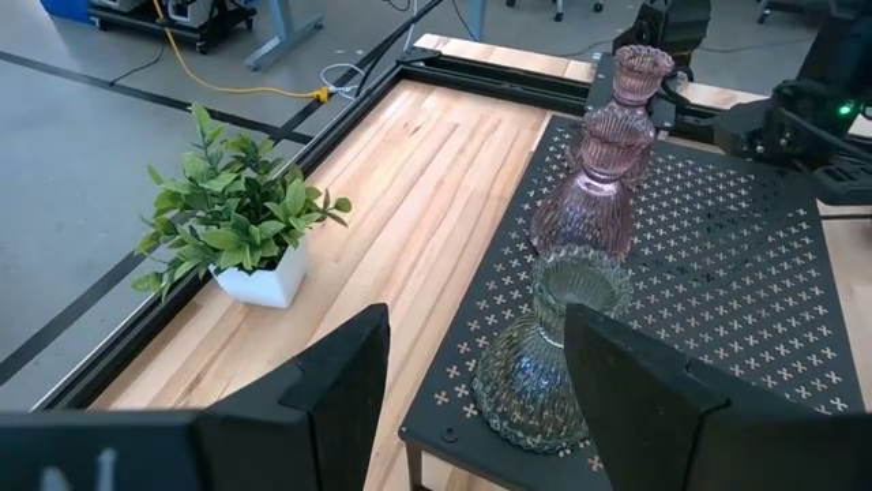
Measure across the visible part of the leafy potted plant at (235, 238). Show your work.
Real span ≈ 15.2 cm
Edges: (151, 179), (298, 282)
Apparent span = √((298 − 151)² + (282 − 179)²) = 179 px
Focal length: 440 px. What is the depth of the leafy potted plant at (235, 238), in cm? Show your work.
Distance from the camera = focal length × real span / apparent span = 440 × 15.2 / 179 = 37.4 cm
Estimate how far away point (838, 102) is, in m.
0.380
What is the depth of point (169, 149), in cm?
213.8
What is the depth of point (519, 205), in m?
0.337
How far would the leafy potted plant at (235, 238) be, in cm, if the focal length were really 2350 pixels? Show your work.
Distance from the camera = focal length × real span / apparent span = 2350 × 15.2 / 179 = 199.6 cm
